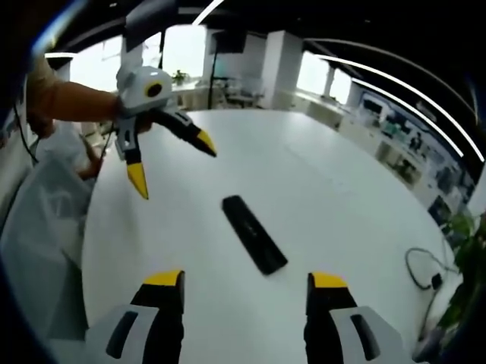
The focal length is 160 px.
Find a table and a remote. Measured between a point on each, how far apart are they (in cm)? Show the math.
Table: pixel (342, 189), depth ≈ 38.0 cm
Remote: pixel (254, 233), depth ≈ 23.6 cm
Difference across the image ≈ 26.3 cm
Depth difference = 38.0 − 23.6 = 14.4 cm
Distance = √(difference across the image² + depth difference²) = √(26.3² + 14.4²) = 30.0 cm
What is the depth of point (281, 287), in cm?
18.7
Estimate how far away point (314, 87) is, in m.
3.237
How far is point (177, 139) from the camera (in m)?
0.463
